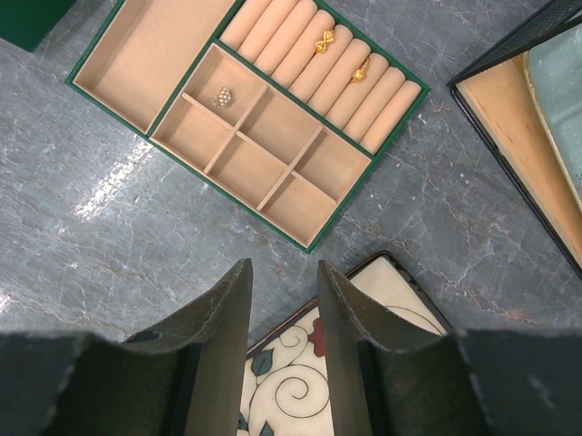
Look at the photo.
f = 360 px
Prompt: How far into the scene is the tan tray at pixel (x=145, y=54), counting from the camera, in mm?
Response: About 266 millimeters

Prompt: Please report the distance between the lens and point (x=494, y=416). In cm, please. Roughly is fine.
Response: About 3 centimeters

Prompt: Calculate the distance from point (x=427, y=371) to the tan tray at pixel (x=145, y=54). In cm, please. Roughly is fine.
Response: About 29 centimeters

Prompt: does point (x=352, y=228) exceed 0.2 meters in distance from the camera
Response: Yes

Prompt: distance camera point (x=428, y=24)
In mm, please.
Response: About 278 millimeters

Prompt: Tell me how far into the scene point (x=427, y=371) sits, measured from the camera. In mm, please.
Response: About 42 millimeters

